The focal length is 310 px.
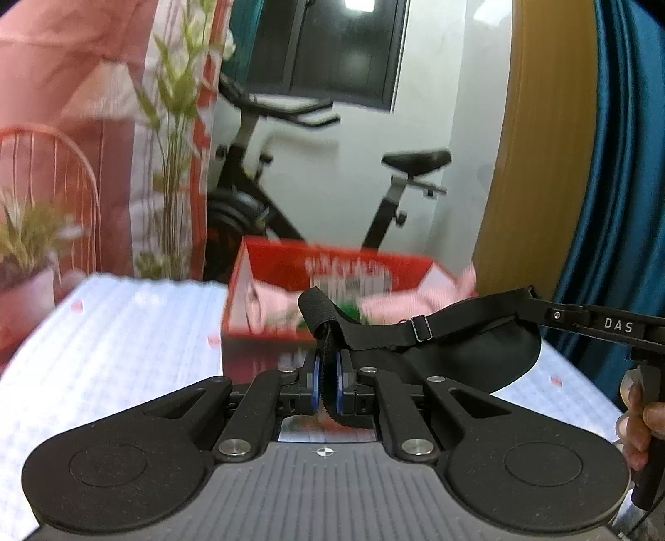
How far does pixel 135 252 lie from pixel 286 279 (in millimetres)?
463

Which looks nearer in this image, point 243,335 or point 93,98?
point 243,335

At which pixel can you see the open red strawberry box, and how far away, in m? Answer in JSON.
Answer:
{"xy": [333, 266], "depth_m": 0.452}

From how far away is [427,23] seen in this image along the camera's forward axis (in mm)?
963

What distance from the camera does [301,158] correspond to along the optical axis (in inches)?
49.34

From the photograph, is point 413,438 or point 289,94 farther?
point 289,94

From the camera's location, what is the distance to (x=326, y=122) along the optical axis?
1109mm

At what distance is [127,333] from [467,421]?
0.440 metres

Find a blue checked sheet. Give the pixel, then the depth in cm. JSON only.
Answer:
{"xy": [116, 333], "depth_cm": 36.6}

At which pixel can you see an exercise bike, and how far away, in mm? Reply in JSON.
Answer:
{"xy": [244, 182], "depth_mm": 1036}

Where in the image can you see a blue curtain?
(615, 167)

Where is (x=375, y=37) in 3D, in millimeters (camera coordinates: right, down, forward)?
(233, -1147, 1116)

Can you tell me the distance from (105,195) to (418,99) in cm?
120.3

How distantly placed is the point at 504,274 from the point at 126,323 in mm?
873

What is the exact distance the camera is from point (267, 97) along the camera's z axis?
1.199 metres

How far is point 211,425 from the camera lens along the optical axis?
0.073 m

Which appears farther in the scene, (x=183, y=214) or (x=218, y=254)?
(x=218, y=254)

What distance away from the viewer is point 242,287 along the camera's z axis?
0.338 metres

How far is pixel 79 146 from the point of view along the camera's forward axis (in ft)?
1.259

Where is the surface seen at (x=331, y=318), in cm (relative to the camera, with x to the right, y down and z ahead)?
(0.2, 1.8, 15.2)

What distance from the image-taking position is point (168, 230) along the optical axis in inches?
31.03
